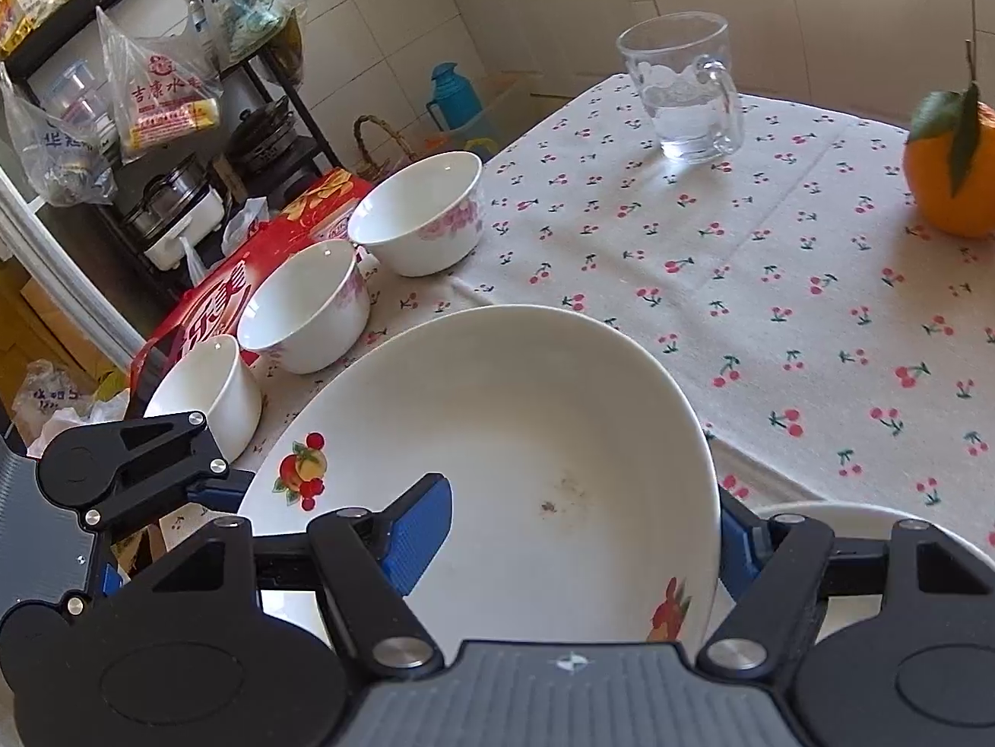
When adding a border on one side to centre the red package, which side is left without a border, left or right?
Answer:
Right.
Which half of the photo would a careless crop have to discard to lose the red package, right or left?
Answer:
Left.
